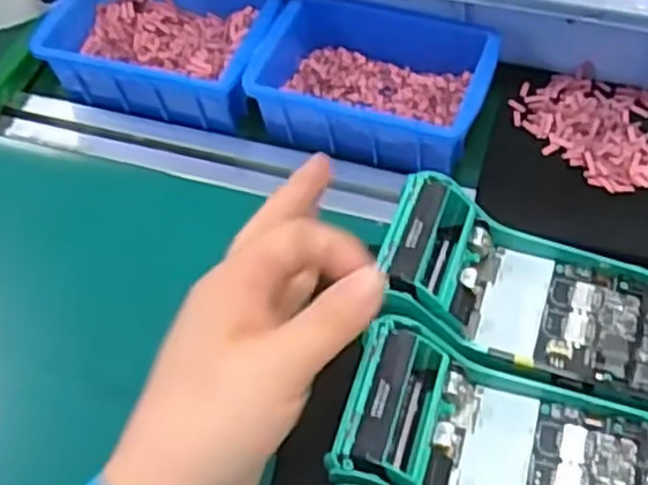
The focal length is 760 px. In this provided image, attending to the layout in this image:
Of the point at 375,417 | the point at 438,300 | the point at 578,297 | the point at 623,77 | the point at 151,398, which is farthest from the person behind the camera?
the point at 623,77

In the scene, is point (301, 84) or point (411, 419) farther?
point (301, 84)

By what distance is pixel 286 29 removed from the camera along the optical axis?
0.500m

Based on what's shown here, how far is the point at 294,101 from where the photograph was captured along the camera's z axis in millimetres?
478

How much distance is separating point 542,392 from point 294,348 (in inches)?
6.00

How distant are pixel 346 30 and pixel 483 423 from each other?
0.287 meters

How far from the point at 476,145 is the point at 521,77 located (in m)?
0.059

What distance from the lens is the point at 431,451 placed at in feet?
1.111

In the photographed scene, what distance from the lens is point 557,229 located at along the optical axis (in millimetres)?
439

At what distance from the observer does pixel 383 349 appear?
13.50 inches

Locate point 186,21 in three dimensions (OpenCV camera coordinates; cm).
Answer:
(-9.7, -15.7, 54.9)

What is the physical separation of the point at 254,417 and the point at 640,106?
0.342 metres

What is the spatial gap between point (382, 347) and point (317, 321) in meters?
0.063

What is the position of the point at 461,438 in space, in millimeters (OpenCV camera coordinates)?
(68, 96, 372)

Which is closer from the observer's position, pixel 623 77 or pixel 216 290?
pixel 216 290

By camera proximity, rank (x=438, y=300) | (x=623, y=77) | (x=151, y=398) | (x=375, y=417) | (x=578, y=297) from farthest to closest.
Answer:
(x=623, y=77) > (x=578, y=297) > (x=438, y=300) > (x=375, y=417) > (x=151, y=398)

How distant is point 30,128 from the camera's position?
528mm

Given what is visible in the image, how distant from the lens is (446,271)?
376 millimetres

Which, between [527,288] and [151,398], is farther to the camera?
[527,288]

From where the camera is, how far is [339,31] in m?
0.527

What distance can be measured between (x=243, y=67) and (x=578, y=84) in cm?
21.9

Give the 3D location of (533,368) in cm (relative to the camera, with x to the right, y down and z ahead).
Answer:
(10.4, 6.3, 37.4)

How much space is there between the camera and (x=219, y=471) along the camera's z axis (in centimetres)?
28.2
